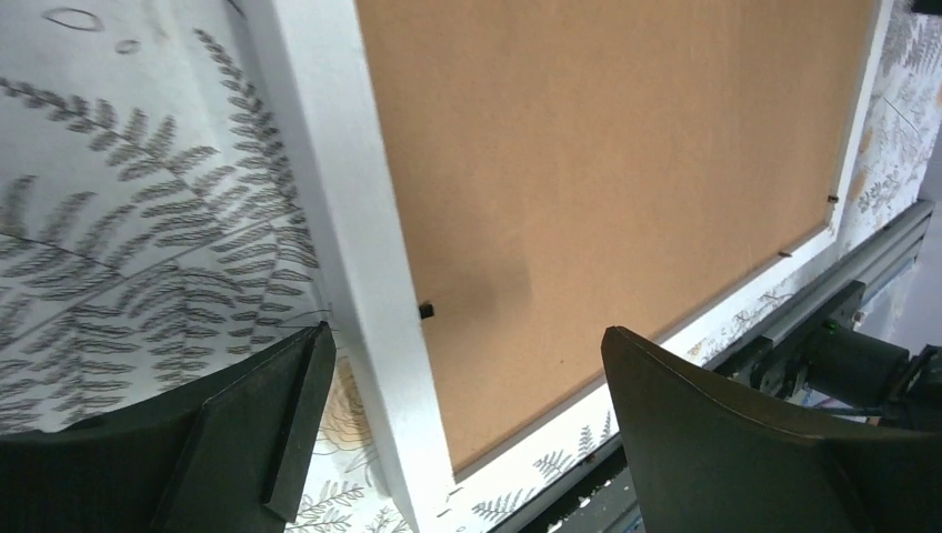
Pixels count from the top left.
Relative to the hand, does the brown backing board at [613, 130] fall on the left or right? Right
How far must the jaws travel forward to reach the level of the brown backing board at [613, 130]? Approximately 9 centimeters
